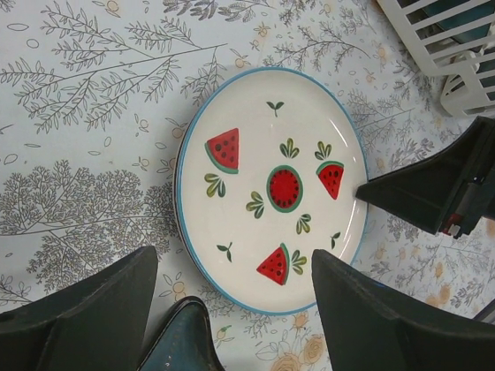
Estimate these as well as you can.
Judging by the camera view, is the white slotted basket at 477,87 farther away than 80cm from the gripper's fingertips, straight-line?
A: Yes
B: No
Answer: B
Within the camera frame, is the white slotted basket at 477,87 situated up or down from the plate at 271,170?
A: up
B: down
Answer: A
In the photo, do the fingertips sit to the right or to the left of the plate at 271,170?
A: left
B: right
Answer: A
